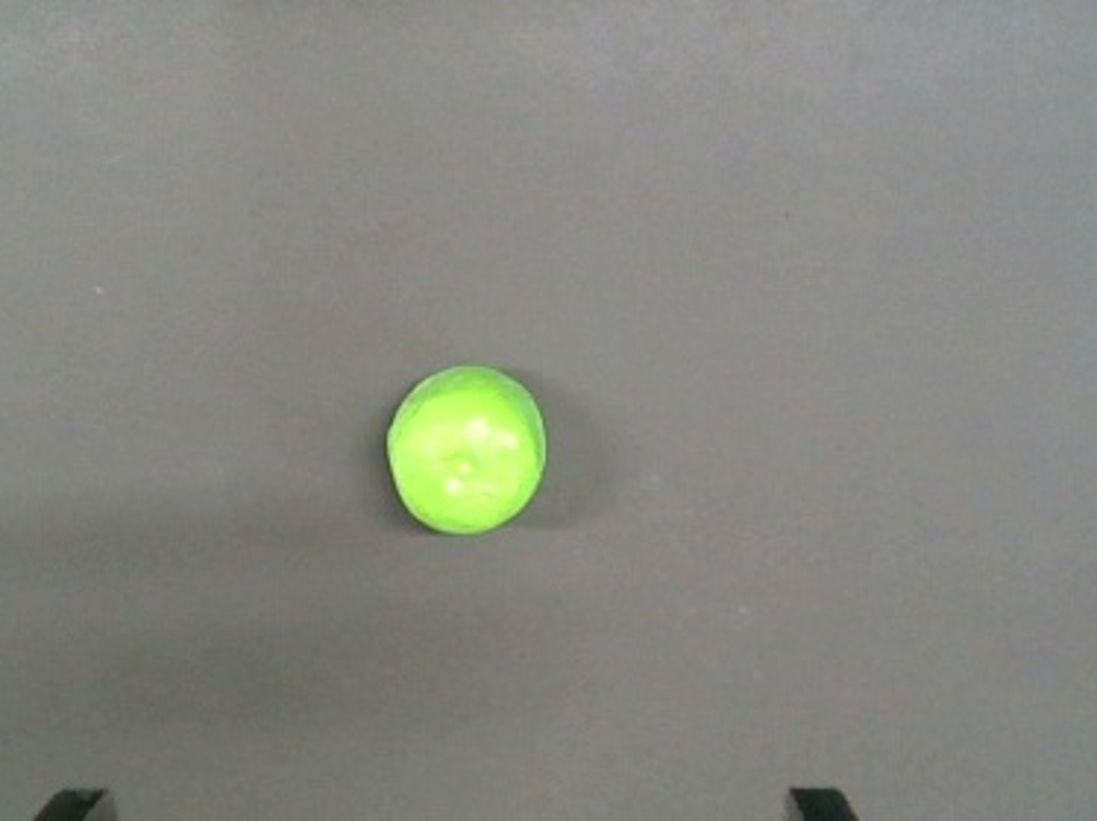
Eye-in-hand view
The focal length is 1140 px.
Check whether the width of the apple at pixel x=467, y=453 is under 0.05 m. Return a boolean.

false

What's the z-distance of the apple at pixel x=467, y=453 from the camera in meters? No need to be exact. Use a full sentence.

From the viewpoint of this photo, the apple at pixel x=467, y=453 is 0.51 m away.

